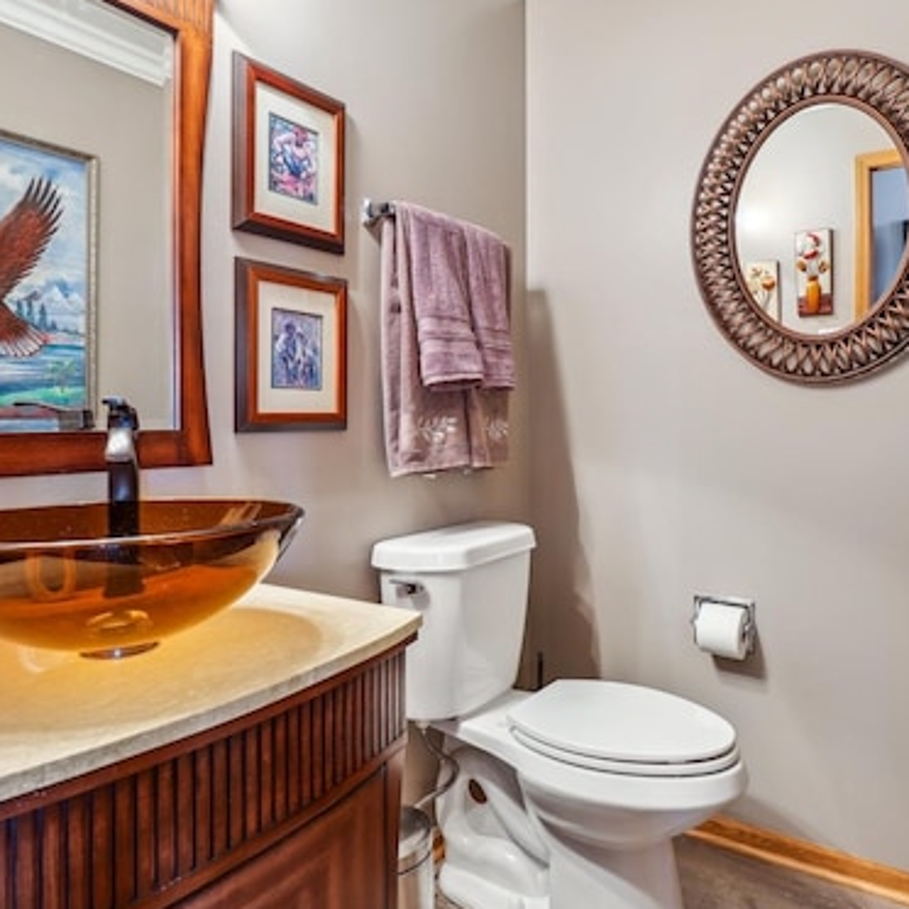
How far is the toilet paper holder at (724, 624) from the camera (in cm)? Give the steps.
Edge pixels: (724, 597), (725, 659)
True size ≈ 15.8 cm
Size in the image = sqrt((725 - 724)^2 + (659 - 597)^2) = 62 px
Focal length ≈ 730 px
Distance = focal length * true size / size in the image = 730 * 15.8 / 62 = 186.0 cm
